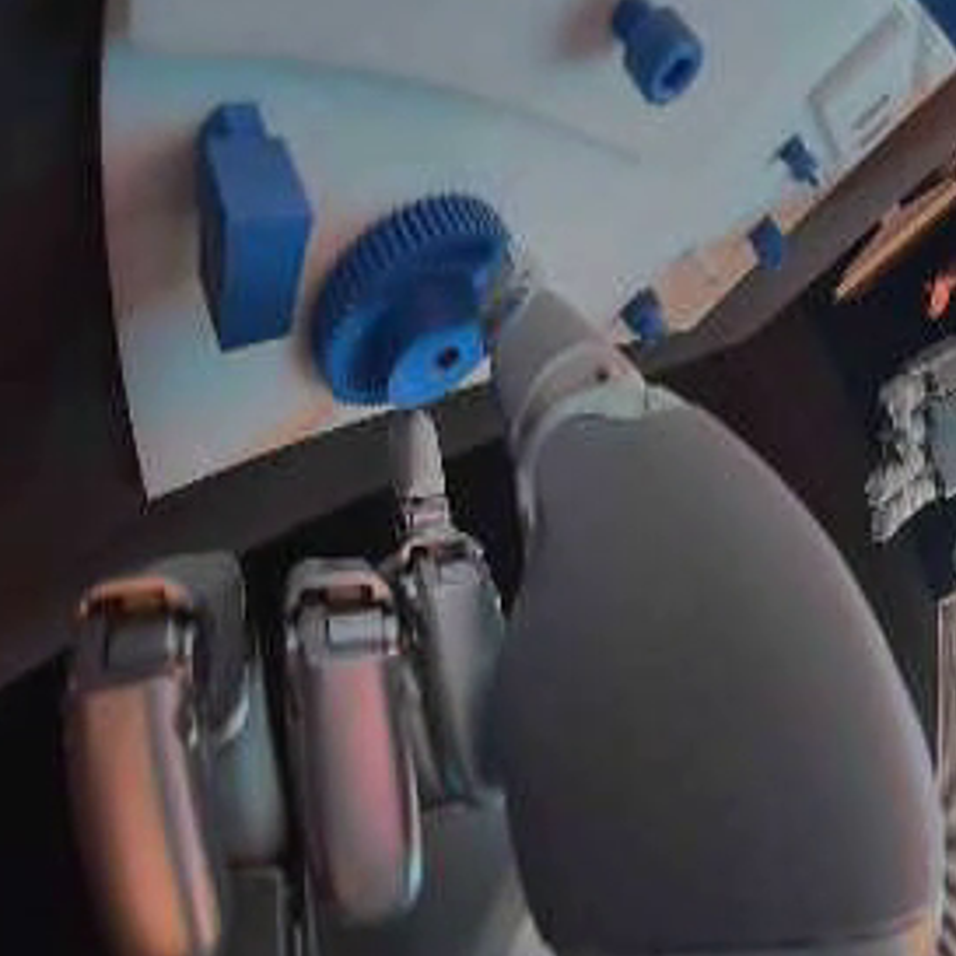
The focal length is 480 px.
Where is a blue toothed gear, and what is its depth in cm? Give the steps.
Location: (397, 320)
Edges: (380, 402), (431, 198)
Size in the image = √((431 − 380)² + (402 − 198)²) = 210 px
Real size ≈ 4.8 cm
Depth = focal length × real size ÷ size in the image = 480 × 4.8 ÷ 210 = 11.0 cm
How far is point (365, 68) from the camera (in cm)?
6.1
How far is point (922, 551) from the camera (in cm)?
240.0
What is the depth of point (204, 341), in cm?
8.9
